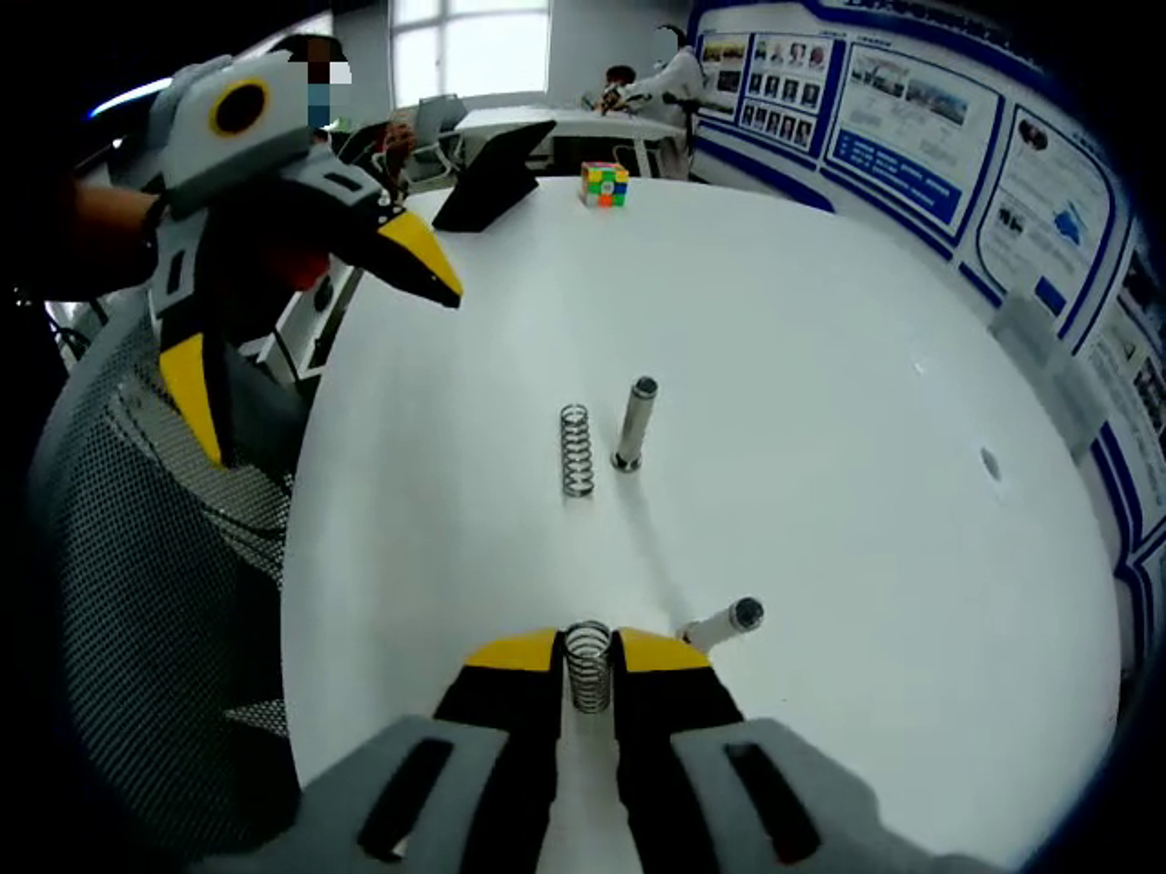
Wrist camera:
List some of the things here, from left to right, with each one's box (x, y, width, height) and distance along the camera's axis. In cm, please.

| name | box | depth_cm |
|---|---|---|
| colorful puzzle cube | [581, 162, 49, 46] | 43.0 |
| metal pin | [612, 377, 46, 95] | 19.6 |
| metal pin | [678, 597, 85, 55] | 10.6 |

